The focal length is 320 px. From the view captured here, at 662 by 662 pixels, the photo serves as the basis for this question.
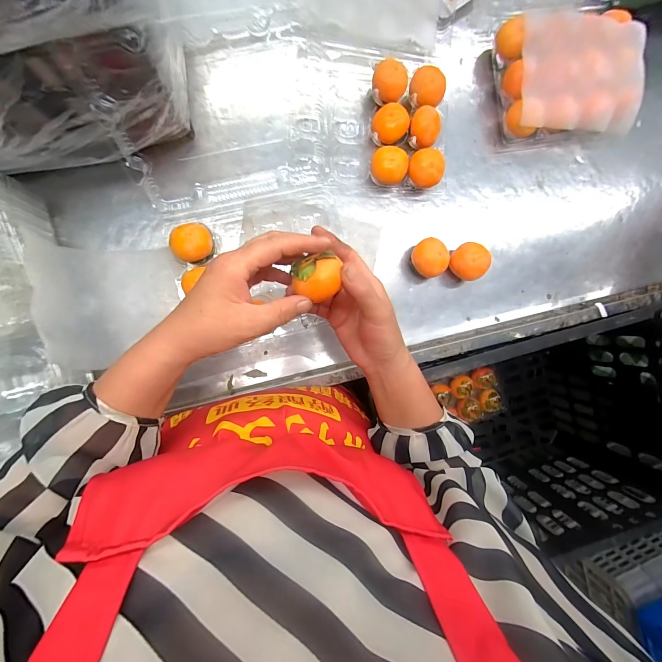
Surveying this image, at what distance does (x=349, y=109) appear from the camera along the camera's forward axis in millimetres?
443

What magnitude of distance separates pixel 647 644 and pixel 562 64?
1.317 meters

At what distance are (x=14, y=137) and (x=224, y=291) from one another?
0.241m

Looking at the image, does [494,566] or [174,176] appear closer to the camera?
[494,566]

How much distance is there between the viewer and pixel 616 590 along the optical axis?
2.831ft

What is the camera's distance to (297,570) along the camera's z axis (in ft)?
0.556

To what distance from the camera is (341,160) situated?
0.445 metres

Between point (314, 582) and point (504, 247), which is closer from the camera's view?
point (314, 582)

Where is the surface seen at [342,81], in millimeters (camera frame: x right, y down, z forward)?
(15, -343, 433)

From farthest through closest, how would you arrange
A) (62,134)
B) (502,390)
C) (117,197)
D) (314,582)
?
(502,390)
(117,197)
(62,134)
(314,582)

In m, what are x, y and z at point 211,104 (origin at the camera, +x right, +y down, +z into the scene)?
(-0.158, -0.298, 0.416)

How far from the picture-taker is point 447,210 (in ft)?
1.559

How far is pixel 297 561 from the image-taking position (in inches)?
6.79

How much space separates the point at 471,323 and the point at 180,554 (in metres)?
0.455

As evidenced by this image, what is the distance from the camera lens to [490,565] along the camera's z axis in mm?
192

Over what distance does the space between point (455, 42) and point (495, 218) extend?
26.2 centimetres

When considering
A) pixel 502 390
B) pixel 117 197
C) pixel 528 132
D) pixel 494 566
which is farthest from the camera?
pixel 502 390

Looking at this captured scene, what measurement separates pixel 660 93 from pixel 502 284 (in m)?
0.416

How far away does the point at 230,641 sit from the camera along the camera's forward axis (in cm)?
14.4

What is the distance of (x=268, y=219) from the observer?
0.432m

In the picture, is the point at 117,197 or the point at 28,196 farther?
the point at 117,197

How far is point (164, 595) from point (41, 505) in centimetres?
15.2

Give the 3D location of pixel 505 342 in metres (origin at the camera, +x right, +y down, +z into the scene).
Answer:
(0.260, 0.017, 0.468)
